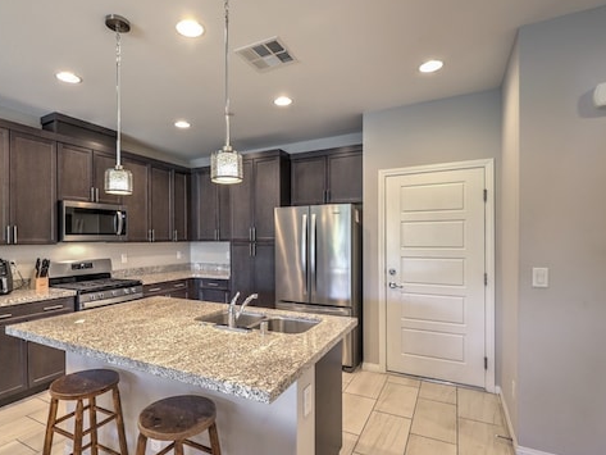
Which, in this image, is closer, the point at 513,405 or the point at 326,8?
the point at 326,8

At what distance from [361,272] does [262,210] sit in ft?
4.76

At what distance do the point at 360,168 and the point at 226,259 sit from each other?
241cm

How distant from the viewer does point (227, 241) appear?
4.91 metres

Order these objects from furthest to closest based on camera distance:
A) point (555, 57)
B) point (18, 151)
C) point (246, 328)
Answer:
point (18, 151) → point (555, 57) → point (246, 328)

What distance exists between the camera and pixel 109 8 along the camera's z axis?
1.81 metres

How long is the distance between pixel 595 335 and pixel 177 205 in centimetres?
438

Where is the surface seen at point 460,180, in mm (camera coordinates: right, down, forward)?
(1409, -426, 3321)

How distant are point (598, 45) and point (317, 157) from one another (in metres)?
2.61

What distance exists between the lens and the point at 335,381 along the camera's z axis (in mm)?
1944

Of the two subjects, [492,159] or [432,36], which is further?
[492,159]

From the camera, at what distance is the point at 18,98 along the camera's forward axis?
285 centimetres

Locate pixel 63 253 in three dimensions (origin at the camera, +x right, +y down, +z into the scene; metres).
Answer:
(-2.60, 0.28, 3.48)

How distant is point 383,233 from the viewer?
3574 millimetres

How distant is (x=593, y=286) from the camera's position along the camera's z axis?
214 cm

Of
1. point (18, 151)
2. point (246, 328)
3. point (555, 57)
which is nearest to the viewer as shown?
point (246, 328)

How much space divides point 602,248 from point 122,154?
431cm

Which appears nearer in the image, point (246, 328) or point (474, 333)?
point (246, 328)

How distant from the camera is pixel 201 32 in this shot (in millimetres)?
2079

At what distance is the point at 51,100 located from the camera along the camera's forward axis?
2.96 metres

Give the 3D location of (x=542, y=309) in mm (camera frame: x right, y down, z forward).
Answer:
(1434, 501, 2245)

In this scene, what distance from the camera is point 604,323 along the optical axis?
2120 millimetres

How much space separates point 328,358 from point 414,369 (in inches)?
78.9
